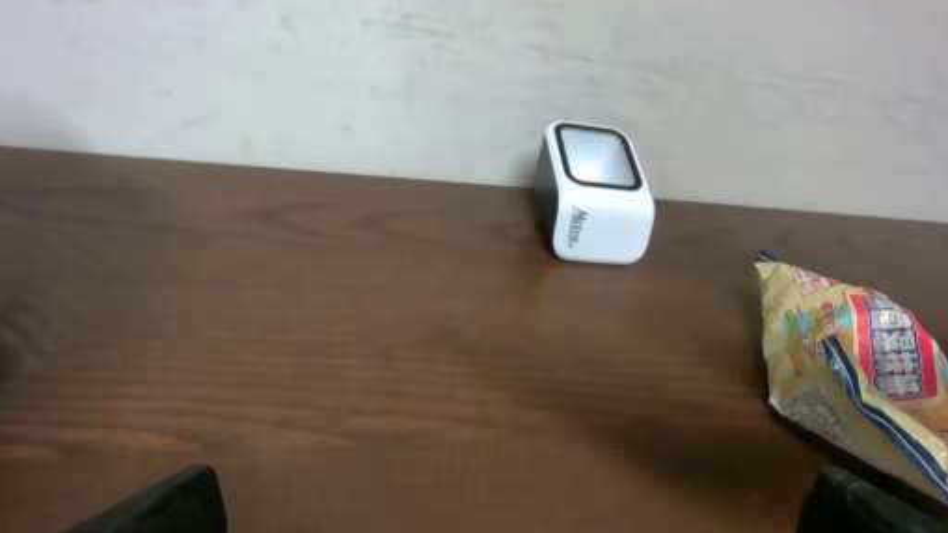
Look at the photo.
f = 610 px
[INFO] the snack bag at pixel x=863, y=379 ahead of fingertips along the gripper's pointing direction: 22.0 centimetres.
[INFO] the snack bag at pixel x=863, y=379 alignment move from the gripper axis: 20.5 centimetres to the right and 12.8 centimetres down.
